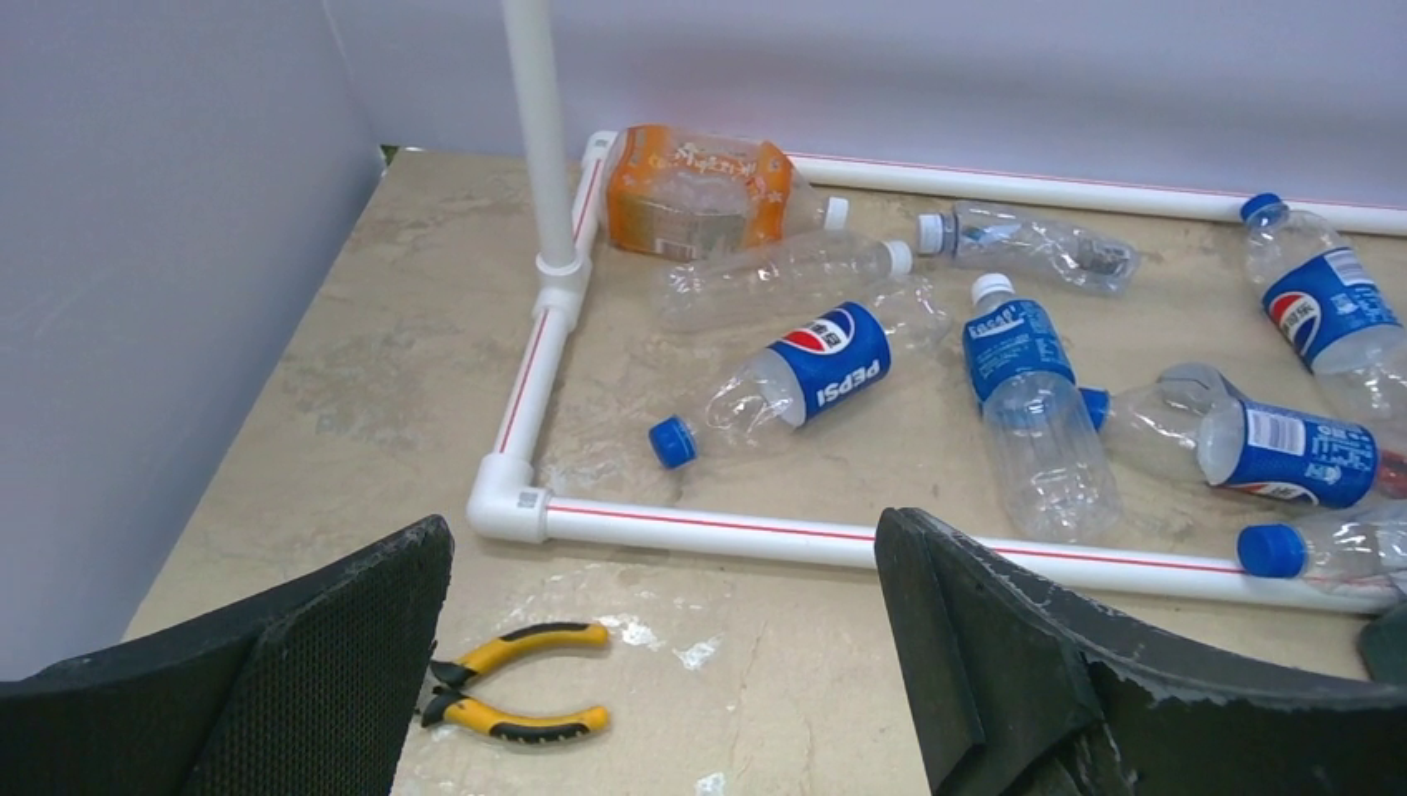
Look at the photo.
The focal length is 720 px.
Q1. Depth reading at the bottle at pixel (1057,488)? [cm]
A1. roughly 43.7 centimeters

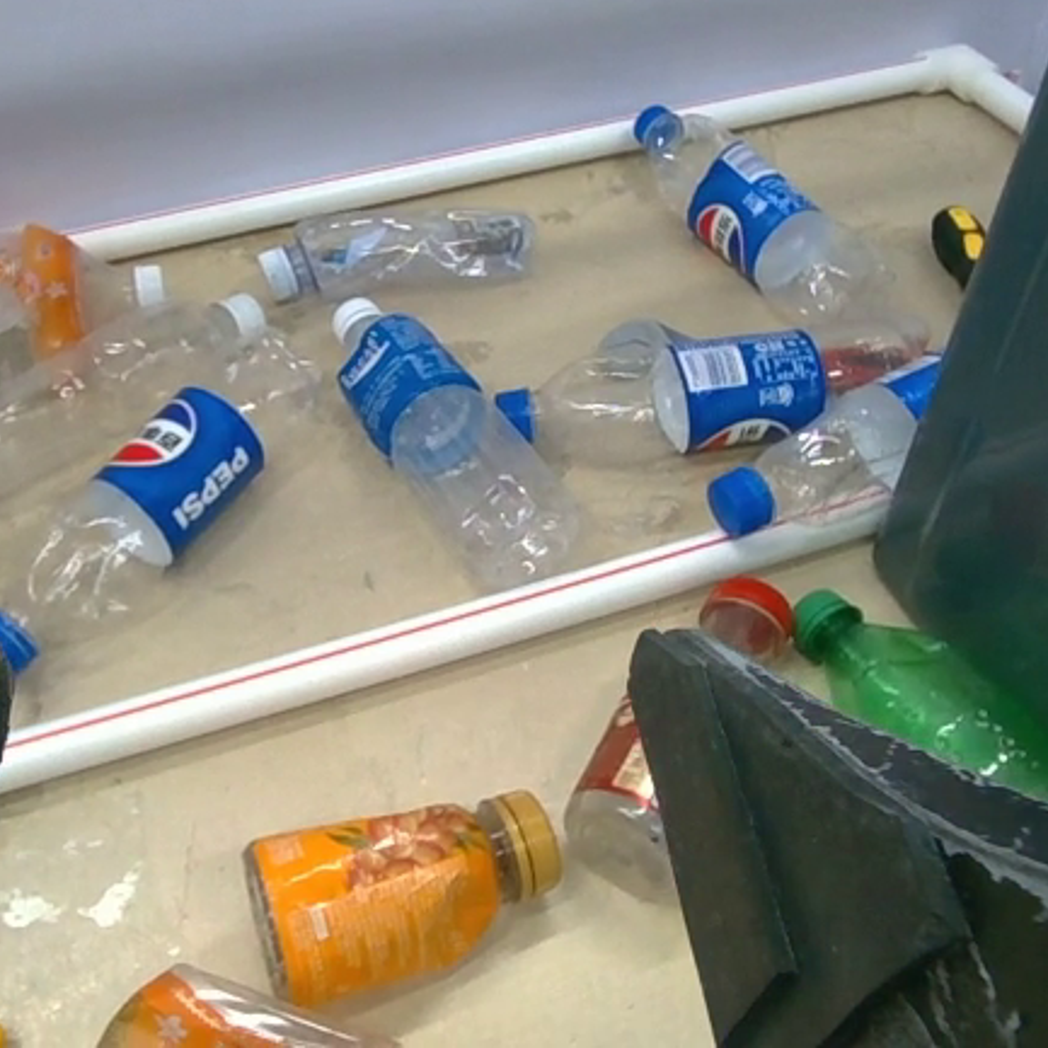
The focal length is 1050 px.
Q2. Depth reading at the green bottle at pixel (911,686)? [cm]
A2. roughly 43.6 centimeters

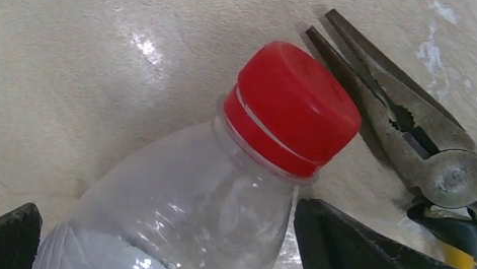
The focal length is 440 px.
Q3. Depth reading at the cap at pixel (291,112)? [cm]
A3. roughly 10.4 centimeters

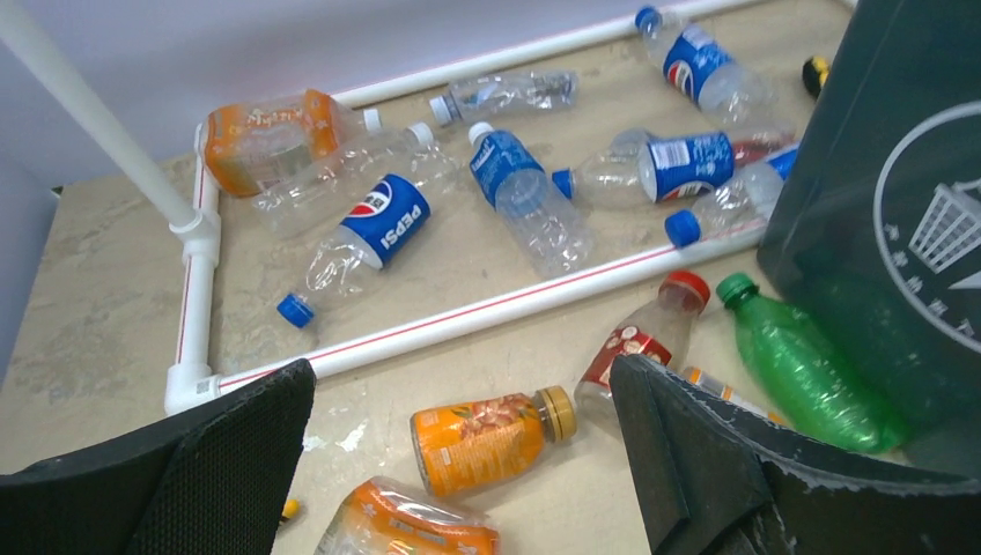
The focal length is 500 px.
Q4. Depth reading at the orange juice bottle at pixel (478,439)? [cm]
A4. roughly 34.3 centimeters

